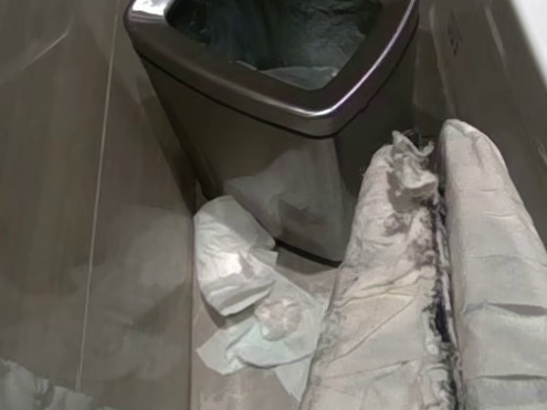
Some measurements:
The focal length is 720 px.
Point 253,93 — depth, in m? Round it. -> 0.62 meters
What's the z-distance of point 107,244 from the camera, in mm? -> 628 millimeters
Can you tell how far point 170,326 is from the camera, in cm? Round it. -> 78 centimeters
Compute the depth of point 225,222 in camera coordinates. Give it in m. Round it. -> 0.90 meters
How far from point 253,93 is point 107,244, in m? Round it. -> 0.18 meters
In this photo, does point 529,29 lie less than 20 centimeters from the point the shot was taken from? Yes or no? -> No
